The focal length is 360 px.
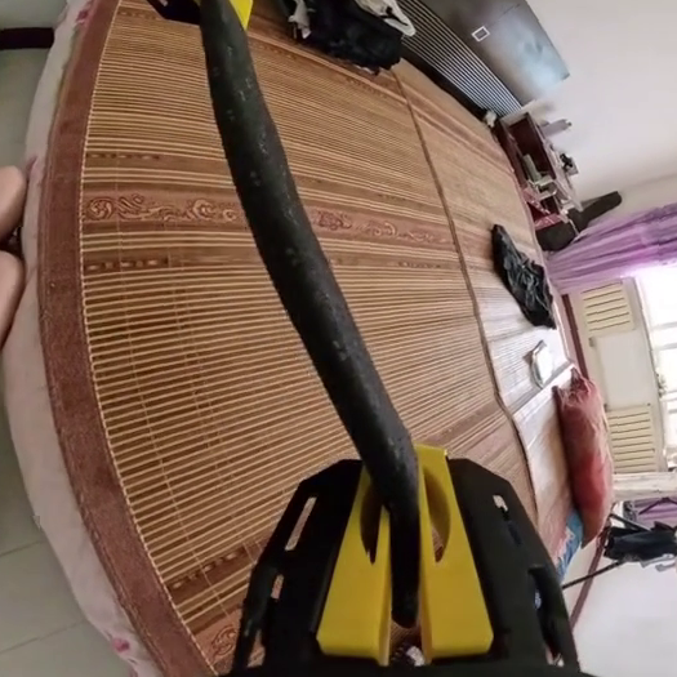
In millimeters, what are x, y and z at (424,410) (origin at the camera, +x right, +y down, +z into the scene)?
(209, 173, 850)

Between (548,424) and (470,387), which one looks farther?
(548,424)

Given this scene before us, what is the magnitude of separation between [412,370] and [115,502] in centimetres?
67.7

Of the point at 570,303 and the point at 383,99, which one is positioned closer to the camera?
the point at 383,99

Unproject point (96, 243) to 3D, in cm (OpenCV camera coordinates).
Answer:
(-37.3, -15.7, 49.4)

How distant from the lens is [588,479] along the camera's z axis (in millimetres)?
1274

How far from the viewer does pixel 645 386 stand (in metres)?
3.382

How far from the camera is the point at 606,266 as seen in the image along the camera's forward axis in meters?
3.550

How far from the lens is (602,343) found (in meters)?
3.759

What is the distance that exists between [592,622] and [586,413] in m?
2.671

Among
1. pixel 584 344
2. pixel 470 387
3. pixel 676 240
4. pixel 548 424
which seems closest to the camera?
pixel 470 387

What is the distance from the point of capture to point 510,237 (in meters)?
1.574

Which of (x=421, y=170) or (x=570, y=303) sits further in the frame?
(x=570, y=303)

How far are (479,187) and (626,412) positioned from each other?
392.7 cm

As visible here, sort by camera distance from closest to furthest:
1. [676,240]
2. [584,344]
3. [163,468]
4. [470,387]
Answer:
[163,468]
[470,387]
[676,240]
[584,344]

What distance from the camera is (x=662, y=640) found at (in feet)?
4.662

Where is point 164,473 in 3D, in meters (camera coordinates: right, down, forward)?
(-0.253, 0.178, 0.464)

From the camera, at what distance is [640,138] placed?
2352 millimetres

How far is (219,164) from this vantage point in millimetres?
679

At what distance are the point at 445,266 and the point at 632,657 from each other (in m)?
3.319

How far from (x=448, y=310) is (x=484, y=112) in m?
1.779

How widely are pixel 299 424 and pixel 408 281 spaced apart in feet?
1.649

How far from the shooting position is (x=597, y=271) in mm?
3635
